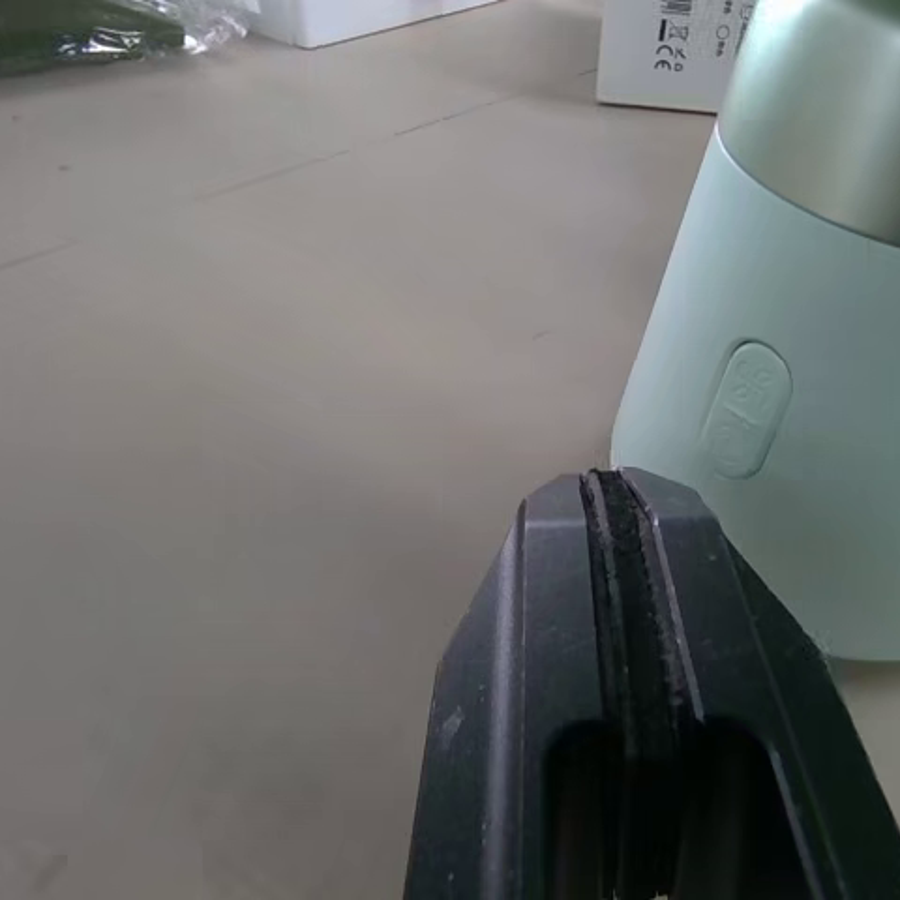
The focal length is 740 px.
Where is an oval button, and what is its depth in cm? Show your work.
Location: (747, 407)
Edges: (719, 474), (772, 352)
Size in the image = √((772 - 719)² + (474 - 352)²) = 133 px
Actual size ≈ 2.0 cm
Distance = focal length × actual size / size in the image = 740 × 2.0 / 133 = 11.1 cm
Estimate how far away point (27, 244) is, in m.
0.197
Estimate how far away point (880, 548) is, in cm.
10.7
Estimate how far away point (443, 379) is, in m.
0.164
